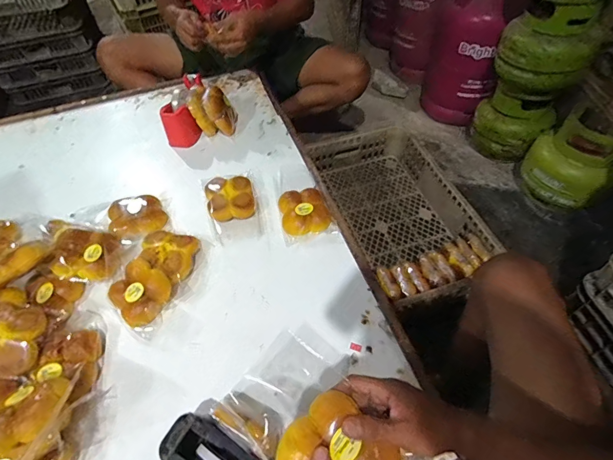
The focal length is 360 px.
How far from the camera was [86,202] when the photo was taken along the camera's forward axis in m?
0.879

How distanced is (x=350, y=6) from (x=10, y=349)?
151.2cm

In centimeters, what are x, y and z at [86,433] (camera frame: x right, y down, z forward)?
(-35.4, 32.6, 58.4)

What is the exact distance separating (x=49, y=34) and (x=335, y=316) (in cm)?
160.6

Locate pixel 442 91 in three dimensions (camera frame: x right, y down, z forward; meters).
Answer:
(0.527, -0.538, 1.409)

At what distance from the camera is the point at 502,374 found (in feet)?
1.618

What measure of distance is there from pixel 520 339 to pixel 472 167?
0.966 meters

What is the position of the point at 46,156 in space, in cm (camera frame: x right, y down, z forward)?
(-69.9, -19.7, 97.8)

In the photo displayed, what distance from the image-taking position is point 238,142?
984 millimetres

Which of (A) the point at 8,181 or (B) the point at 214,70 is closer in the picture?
(A) the point at 8,181

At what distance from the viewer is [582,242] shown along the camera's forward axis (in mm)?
1070

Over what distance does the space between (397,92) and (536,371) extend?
1303 mm

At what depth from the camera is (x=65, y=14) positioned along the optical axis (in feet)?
4.599

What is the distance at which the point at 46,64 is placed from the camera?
4.915ft

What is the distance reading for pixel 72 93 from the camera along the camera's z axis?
5.225 ft

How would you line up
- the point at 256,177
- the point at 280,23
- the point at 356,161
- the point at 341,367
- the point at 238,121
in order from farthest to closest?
the point at 356,161 → the point at 280,23 → the point at 238,121 → the point at 256,177 → the point at 341,367

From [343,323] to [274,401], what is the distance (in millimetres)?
185

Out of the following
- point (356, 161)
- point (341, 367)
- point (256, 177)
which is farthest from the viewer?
point (356, 161)

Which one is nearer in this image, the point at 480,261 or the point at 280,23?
the point at 480,261

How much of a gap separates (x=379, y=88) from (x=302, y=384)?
51.03 inches

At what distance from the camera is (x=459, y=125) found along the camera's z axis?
1477mm

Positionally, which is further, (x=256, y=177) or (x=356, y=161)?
(x=356, y=161)

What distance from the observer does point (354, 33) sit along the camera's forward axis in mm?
1446
